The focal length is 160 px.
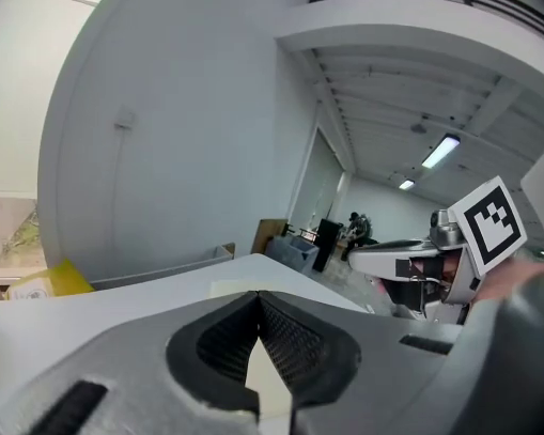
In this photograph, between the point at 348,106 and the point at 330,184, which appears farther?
the point at 330,184

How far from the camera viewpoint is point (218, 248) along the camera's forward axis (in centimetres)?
129.6

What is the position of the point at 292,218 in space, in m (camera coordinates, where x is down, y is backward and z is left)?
(0.019, -2.798, -0.353)

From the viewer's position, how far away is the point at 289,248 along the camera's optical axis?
1.816m

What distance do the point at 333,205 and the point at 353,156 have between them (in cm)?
162.7

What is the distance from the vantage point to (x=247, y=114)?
1.088m

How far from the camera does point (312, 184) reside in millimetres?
3117

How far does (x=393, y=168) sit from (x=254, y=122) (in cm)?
454.4

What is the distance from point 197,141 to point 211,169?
0.213 metres

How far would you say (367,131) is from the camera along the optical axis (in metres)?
2.688

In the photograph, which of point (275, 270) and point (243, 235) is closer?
point (275, 270)

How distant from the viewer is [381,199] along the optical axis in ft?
15.783

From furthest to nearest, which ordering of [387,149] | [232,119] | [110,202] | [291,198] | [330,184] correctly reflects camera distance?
1. [330,184]
2. [387,149]
3. [291,198]
4. [232,119]
5. [110,202]

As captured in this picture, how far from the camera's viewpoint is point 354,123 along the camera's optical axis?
2563 mm

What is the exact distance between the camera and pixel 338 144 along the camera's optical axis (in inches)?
132.53

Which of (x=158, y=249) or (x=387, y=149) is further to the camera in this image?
(x=387, y=149)

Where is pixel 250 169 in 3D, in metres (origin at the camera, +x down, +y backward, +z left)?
(-0.416, -1.340, 0.180)

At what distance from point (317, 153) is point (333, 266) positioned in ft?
8.632

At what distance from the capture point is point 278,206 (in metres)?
1.973

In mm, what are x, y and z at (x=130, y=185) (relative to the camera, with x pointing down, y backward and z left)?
(-162, -633, 715)

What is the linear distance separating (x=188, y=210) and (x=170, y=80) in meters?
0.782

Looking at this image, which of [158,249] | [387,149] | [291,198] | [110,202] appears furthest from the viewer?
[387,149]

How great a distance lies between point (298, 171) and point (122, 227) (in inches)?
78.34
